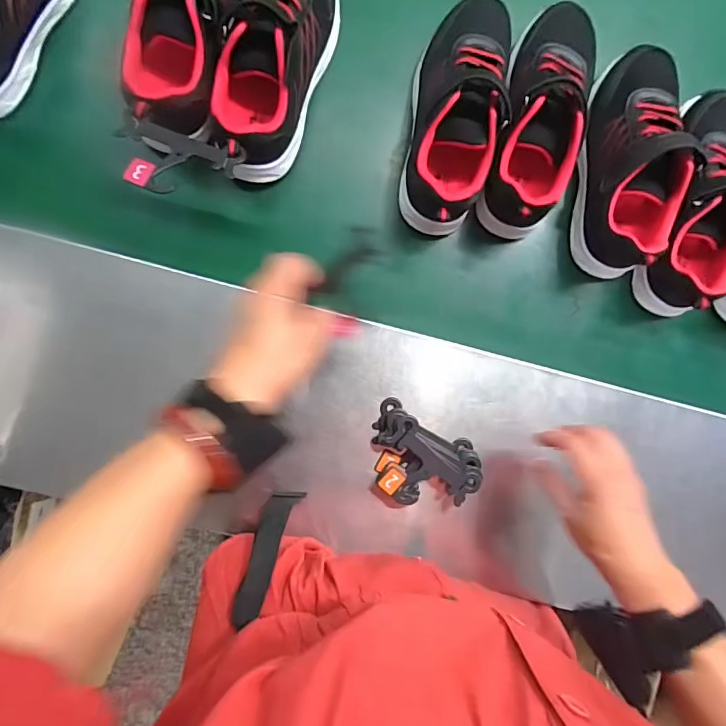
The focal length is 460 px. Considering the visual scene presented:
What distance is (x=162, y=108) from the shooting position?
0.406 m

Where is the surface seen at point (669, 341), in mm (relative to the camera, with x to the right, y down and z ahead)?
(342, -25, 512)

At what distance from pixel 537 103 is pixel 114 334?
479mm

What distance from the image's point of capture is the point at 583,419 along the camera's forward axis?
1.601ft

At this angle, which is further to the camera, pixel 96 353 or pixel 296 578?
pixel 96 353

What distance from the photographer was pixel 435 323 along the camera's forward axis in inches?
20.36

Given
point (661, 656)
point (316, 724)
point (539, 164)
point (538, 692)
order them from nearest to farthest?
point (316, 724) < point (538, 692) < point (661, 656) < point (539, 164)

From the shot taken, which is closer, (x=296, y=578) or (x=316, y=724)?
(x=316, y=724)

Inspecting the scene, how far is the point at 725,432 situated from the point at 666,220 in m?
0.236

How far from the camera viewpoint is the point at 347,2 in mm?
908

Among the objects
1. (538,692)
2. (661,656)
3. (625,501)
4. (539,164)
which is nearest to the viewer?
(538,692)

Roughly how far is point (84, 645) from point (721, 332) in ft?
2.088

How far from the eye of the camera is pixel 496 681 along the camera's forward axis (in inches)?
8.26

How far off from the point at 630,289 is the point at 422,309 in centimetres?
23.0

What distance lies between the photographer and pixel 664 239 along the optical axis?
44.1 centimetres

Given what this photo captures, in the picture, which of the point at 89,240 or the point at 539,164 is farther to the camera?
the point at 89,240

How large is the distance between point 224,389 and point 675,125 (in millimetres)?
481

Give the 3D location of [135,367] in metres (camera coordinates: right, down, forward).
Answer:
(-0.253, 0.005, 0.519)

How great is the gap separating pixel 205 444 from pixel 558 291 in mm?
401

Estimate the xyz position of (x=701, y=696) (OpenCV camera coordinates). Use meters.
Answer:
(0.218, 0.215, 0.299)

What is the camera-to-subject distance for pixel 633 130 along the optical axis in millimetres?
437

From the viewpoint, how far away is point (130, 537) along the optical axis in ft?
0.887

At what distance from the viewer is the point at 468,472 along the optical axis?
45.6cm
